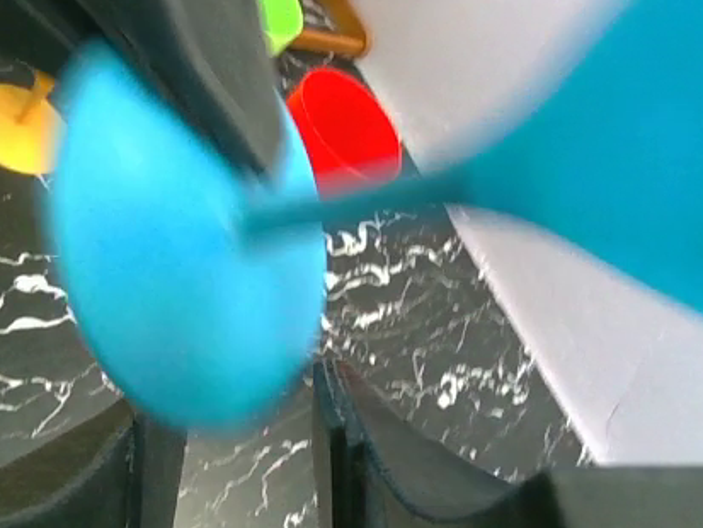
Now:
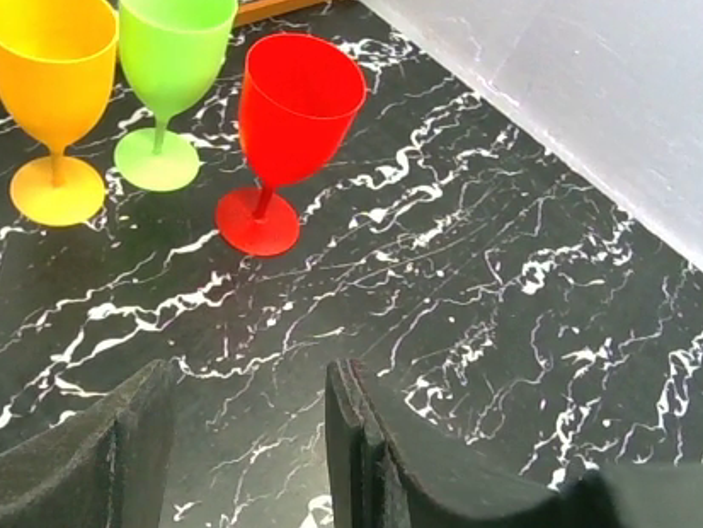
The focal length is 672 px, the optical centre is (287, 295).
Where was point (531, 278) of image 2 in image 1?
[446, 392]
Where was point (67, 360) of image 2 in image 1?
out of view
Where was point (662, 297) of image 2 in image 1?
[543, 445]
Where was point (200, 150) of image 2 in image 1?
hidden
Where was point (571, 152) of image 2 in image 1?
[498, 284]
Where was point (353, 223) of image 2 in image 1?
hidden
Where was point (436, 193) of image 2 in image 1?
[384, 279]
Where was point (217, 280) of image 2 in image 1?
hidden
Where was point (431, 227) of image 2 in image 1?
[373, 311]
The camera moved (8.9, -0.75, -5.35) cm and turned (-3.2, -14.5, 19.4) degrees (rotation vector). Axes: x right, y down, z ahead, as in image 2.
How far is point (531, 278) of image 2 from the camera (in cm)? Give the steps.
Match in image 1: (446, 392)
Lens distortion: small
With the camera's turn undone = (446, 392) rotated by (3.2, 14.5, -19.4) degrees = (657, 268)
Parallax in x = 657 - 531 = 126 px
Pixels from centre = 657 - 287 = 370 px
Depth = (focal length * move right - pixels from centre * move ahead) / parallax = (672 * 8.9 - 370 * (-5.35)) / 126 = (5980.8 - (-1979.5)) / 126 = 7960.3 / 126 = 63.2 cm
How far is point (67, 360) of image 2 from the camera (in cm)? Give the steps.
Match in image 1: out of view, so can't triangulate
Depth by eye ≈ 47.6 cm
